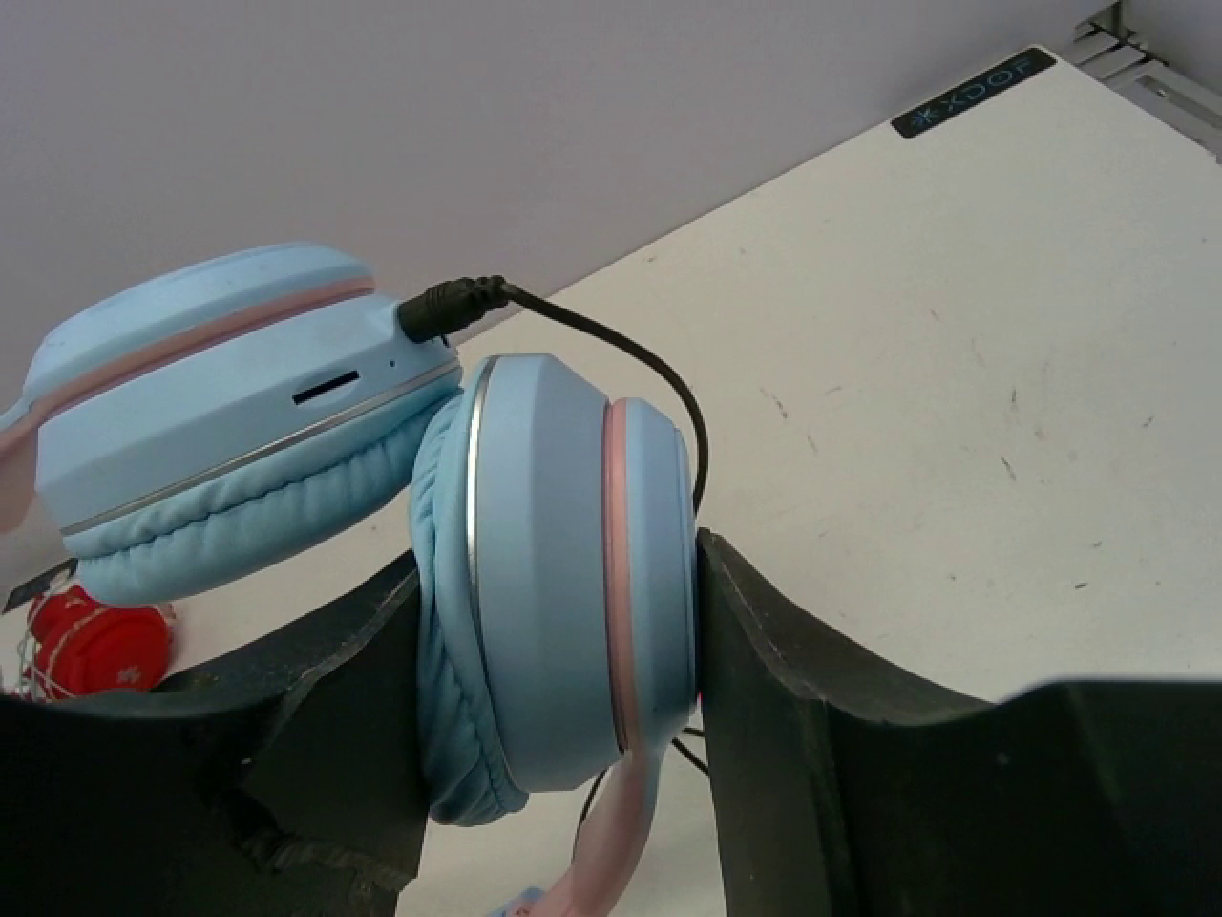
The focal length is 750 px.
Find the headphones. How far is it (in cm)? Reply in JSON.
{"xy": [222, 415], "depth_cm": 12.5}
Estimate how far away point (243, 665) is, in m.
0.08
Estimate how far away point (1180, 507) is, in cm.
32.3
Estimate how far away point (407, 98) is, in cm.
51.2
